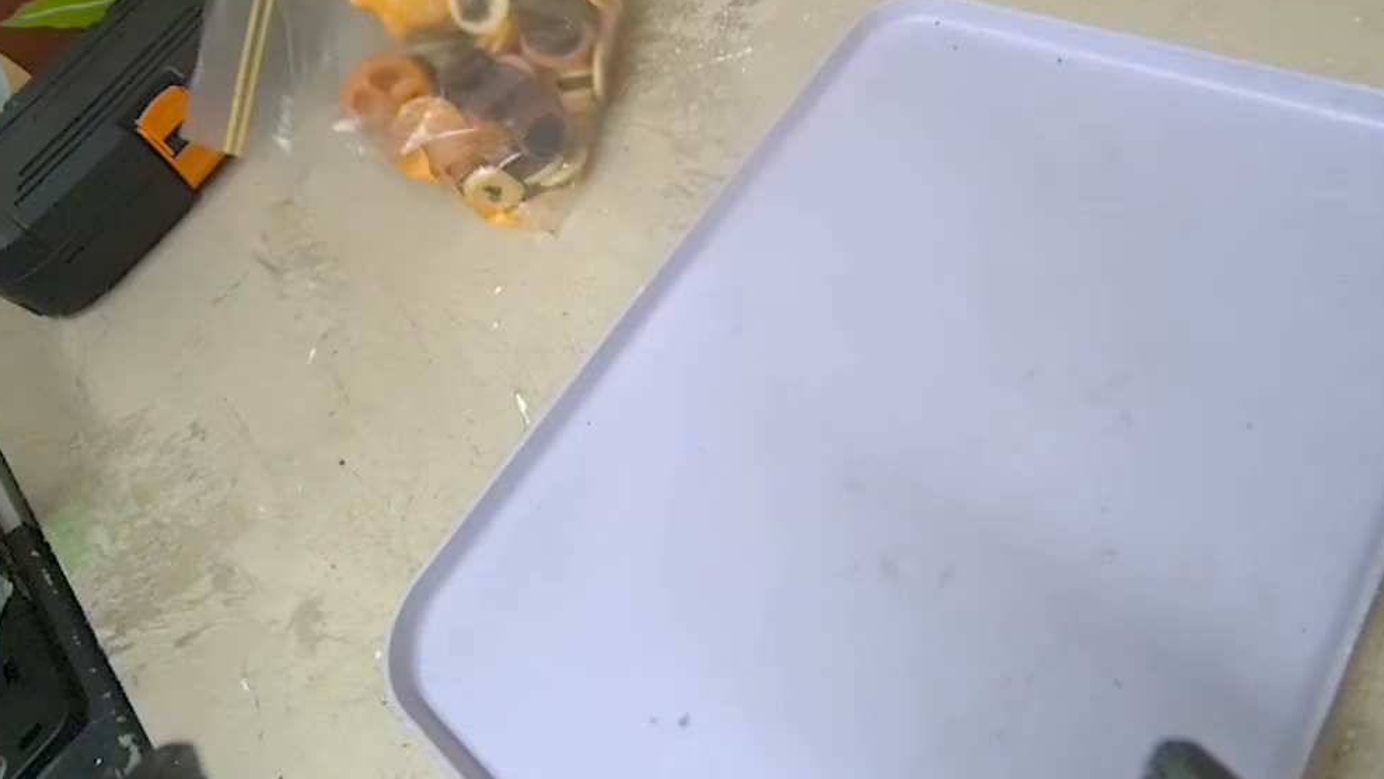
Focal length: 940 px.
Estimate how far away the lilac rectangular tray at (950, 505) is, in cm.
31.6
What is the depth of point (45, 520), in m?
0.473
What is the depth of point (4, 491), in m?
0.496
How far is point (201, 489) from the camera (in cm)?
45.1
